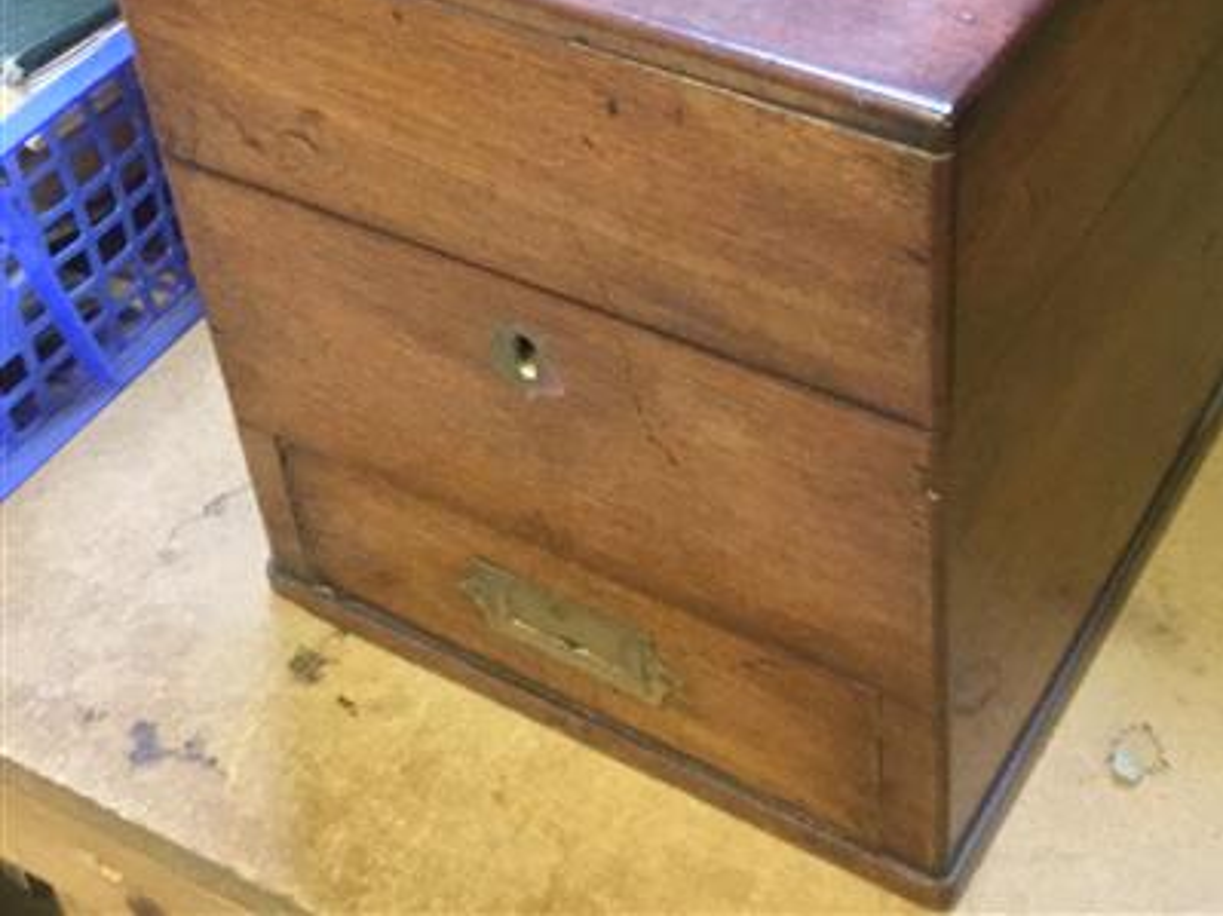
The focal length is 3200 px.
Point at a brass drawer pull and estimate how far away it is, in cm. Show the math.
Pixel: (568, 632)
Edges: (464, 577), (672, 687)
Size in the image = √((672 − 464)² + (687 − 577)²) = 235 px
Actual size ≈ 5.5 cm
Depth = focal length × actual size ÷ size in the image = 3200 × 5.5 ÷ 235 = 74.9 cm
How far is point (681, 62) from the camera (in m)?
0.625
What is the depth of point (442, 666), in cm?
78.1
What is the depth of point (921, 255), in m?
0.619
